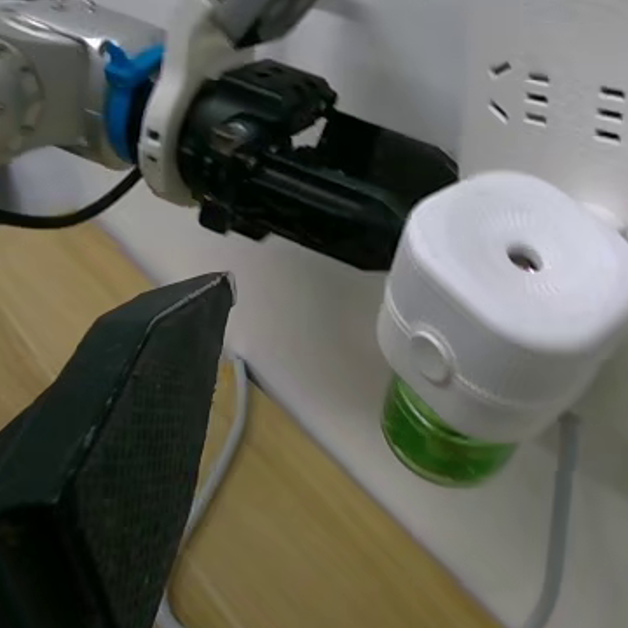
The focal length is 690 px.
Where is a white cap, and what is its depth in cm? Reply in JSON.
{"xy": [513, 290], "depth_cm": 15.4}
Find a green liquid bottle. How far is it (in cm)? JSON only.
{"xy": [443, 456], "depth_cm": 18.2}
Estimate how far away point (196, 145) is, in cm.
23.4
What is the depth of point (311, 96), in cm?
24.3
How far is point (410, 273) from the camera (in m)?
0.159
